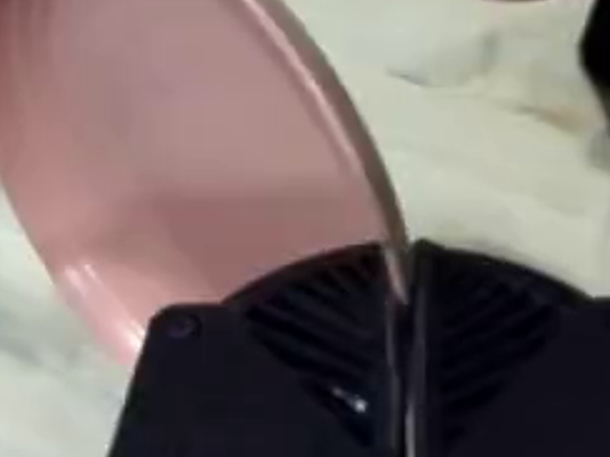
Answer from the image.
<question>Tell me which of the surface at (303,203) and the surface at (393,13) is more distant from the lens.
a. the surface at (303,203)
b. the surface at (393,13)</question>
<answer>b. the surface at (393,13)</answer>
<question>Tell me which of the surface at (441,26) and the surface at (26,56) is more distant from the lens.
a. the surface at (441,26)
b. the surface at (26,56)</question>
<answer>a. the surface at (441,26)</answer>
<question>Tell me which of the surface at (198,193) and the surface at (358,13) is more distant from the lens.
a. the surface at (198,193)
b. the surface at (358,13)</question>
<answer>b. the surface at (358,13)</answer>
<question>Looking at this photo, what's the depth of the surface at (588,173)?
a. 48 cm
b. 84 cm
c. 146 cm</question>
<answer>a. 48 cm</answer>
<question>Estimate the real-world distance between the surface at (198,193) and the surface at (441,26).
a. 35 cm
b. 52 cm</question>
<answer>a. 35 cm</answer>
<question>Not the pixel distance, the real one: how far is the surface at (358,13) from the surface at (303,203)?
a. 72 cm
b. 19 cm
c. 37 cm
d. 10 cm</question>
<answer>c. 37 cm</answer>
